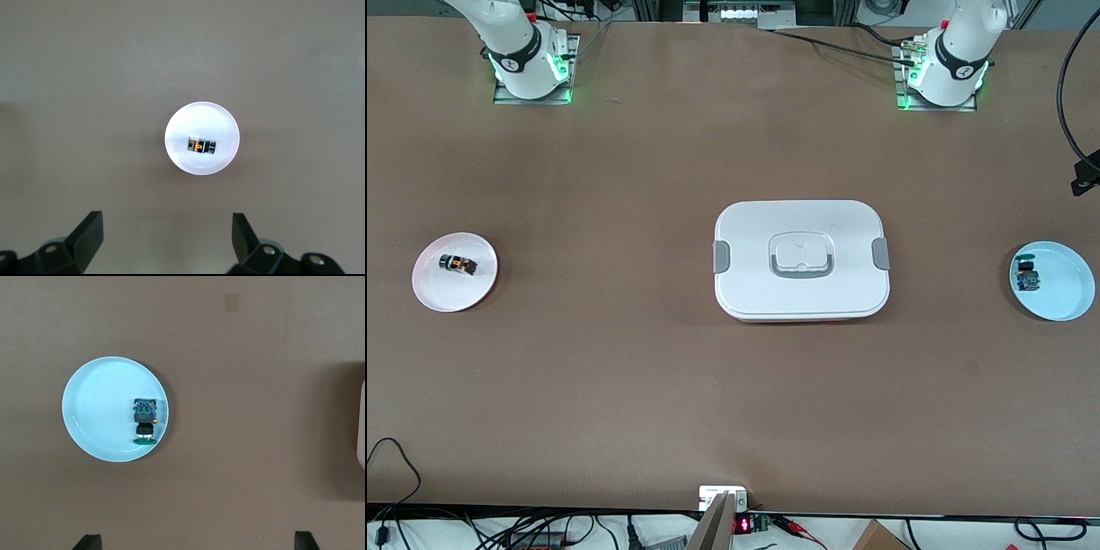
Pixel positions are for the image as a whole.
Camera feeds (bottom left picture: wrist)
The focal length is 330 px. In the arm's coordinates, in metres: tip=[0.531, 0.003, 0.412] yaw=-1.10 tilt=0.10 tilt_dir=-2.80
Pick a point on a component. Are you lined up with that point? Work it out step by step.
Component: at (145, 418)
Spot straight below the gripper: (217, 407)
Gap right in the image ≈ -0.122 m
Gap up in the image ≈ -0.012 m
Image right, in the arm's axes = (cos(yaw), sin(yaw)) = (cos(-1.10), sin(-1.10)) = (0.454, -0.891)
Image up, in the arm's axes = (-sin(yaw), cos(yaw)) = (0.891, 0.454)
Move = gap right · image right + gap up · image up = -0.122 · (0.454, -0.891) + (-0.012) · (0.891, 0.454) = (-0.066, 0.103) m
Goal = tip + move = (0.531, 0.003) + (-0.066, 0.103) = (0.465, 0.106) m
Distance to move = √((-0.066)² + 0.103²) = 0.122 m
Lined up (within 0.02 m)? 0.122 ≥ 0.02, so no
